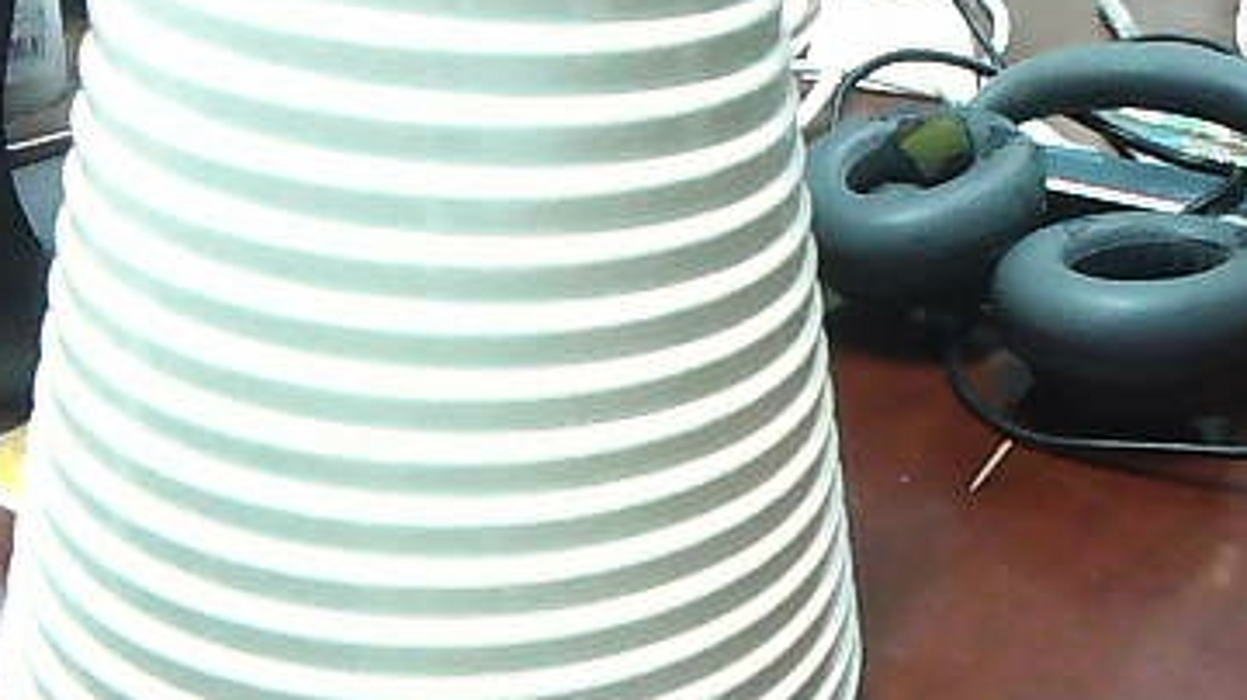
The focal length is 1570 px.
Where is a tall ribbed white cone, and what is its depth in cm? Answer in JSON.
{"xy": [452, 258], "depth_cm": 22.7}
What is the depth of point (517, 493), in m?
0.243
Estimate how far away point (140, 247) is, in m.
0.233
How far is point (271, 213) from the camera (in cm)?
22.3
